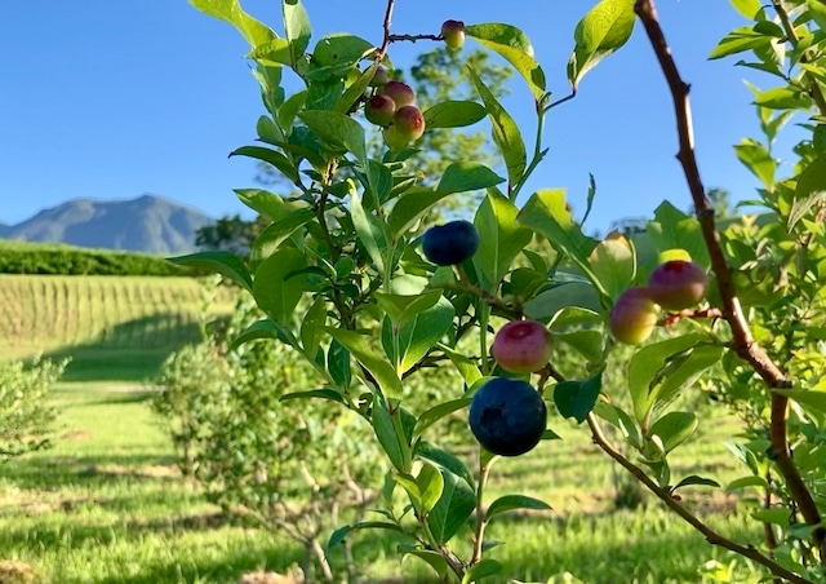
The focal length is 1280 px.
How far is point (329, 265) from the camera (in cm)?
34.5
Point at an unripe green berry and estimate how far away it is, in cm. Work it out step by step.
Position in the image: (678, 284)
Edges: (648, 288), (707, 281)
Apparent size = √((707 - 648)² + (288 - 281)²) = 59 px
Real size ≈ 1.1 cm
Distance = focal length × real size / apparent size = 1280 × 1.1 / 59 = 23.9 cm
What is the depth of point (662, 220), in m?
0.281
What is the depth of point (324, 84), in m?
0.347
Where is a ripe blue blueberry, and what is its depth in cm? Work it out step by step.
Position in the image: (507, 416)
Edges: (484, 384), (531, 448)
Apparent size = √((531 - 484)² + (448 - 384)²) = 79 px
Real size ≈ 1.7 cm
Distance = focal length × real size / apparent size = 1280 × 1.7 / 79 = 27.5 cm
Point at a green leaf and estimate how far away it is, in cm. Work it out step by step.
Position in the image: (503, 132)
Edges: (471, 69), (522, 176)
Apparent size = √((522 - 471)² + (176 - 69)²) = 119 px
Real size ≈ 3.0 cm
Distance = focal length × real size / apparent size = 1280 × 3.0 / 119 = 32.3 cm
